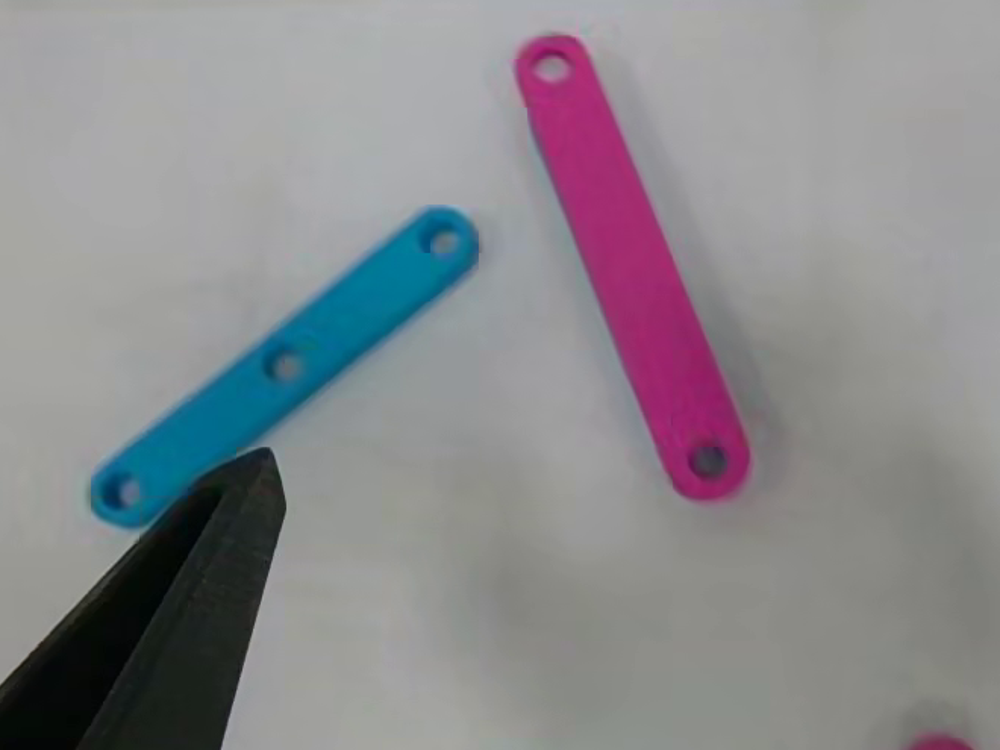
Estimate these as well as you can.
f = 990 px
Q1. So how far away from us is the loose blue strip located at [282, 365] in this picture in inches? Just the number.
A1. 9.8

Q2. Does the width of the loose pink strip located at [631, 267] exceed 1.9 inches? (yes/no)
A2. no

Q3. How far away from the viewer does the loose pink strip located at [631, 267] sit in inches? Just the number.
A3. 9.3

